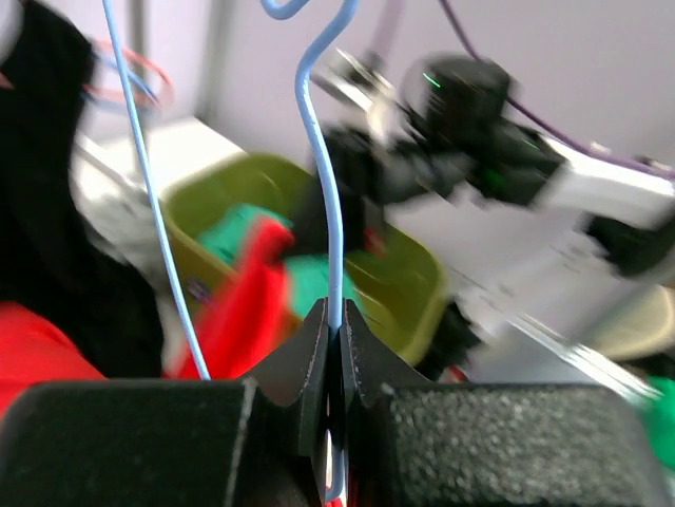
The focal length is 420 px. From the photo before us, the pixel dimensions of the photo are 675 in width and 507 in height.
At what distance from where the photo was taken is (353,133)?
329 mm

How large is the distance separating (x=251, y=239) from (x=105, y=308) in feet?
0.97

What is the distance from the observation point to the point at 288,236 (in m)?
0.34

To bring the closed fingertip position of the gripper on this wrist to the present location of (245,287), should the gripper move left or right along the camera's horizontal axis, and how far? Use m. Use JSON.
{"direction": "left", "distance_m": 0.077}

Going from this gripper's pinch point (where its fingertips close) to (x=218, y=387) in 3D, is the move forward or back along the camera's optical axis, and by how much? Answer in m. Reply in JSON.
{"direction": "back", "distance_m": 0.115}

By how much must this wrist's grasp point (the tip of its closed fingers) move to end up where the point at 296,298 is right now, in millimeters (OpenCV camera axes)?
(-58, 36, 429)

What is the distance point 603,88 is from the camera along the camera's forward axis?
25.97 inches

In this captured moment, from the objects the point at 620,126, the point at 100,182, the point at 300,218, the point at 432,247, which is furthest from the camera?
the point at 432,247

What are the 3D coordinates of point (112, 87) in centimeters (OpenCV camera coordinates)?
(-45.1, -34.2, 81.1)

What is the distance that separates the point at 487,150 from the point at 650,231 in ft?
0.85

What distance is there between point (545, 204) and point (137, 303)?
504 mm

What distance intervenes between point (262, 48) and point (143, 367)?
2.385ft

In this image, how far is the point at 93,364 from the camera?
1.603 ft

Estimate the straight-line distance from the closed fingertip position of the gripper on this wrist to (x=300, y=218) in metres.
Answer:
0.20

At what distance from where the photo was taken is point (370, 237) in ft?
1.16

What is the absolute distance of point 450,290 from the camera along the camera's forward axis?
0.89 m

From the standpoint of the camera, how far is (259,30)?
2.937 ft

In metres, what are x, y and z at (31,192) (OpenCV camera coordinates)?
(-0.316, -0.069, 0.419)

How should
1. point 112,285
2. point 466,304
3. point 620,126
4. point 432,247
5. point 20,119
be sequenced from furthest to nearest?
1. point 432,247
2. point 620,126
3. point 466,304
4. point 112,285
5. point 20,119

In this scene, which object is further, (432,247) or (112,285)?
(432,247)

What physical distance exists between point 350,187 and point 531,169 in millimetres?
172

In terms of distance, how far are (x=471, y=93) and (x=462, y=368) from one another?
425 millimetres

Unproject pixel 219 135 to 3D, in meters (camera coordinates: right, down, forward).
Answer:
(-0.289, -0.299, 0.993)

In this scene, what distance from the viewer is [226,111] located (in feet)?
3.41

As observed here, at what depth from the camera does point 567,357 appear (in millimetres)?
862

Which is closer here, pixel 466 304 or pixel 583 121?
pixel 466 304

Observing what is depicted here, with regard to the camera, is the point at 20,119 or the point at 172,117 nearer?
the point at 20,119
